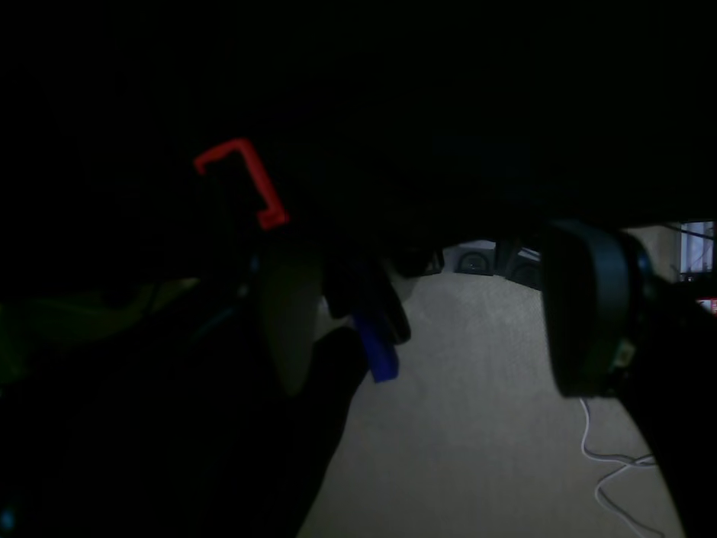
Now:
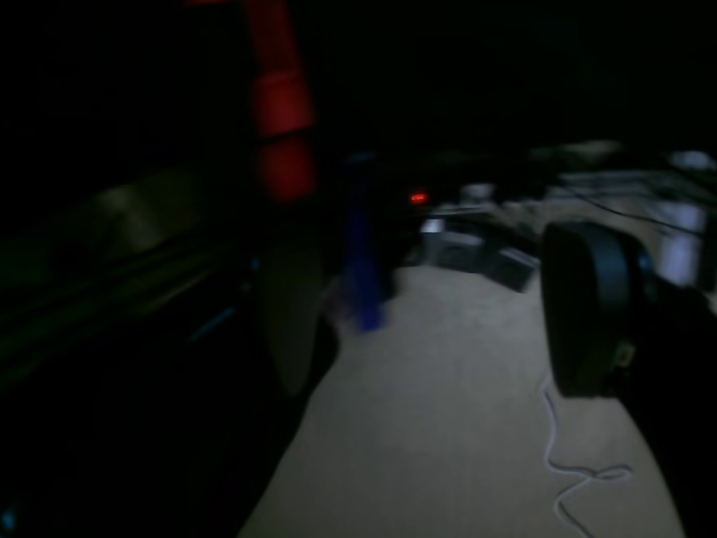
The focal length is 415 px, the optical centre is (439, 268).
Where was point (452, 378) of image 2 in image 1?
[483, 376]
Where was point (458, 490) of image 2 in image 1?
[499, 482]
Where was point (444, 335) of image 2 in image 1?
[471, 336]
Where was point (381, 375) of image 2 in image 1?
[415, 378]
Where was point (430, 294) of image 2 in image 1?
[454, 298]
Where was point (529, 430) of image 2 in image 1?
[563, 421]
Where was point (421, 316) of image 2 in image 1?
[447, 320]
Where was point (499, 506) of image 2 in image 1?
[541, 495]
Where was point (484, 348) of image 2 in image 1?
[512, 346]
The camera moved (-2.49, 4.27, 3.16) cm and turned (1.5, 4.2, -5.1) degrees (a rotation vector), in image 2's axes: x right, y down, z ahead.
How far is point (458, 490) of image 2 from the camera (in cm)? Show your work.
In image 1: (499, 482)
Lens distortion: small
Corrected for the turn = (499, 482) rotated by (-1.5, -4.2, 5.1) degrees = (449, 498)
Shift in x = 449 - 458 = -9 px, too small to triangulate
Estimated depth ~ 126.5 cm
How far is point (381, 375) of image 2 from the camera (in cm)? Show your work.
In image 1: (415, 378)
Lens distortion: small
Corrected for the turn = (415, 378) rotated by (-1.5, -4.2, 5.1) degrees = (374, 387)
Shift in y = 387 - 375 = 12 px
Pixels from centre = 387 - 268 = 119 px
Depth = (focal length * move down - pixels from centre * move ahead) / shift = (415 * 4.27 - 119 * 3.16) / 12 = (1772.05 - 376.04) / 12 = 1396.01 / 12 = 116.3 cm
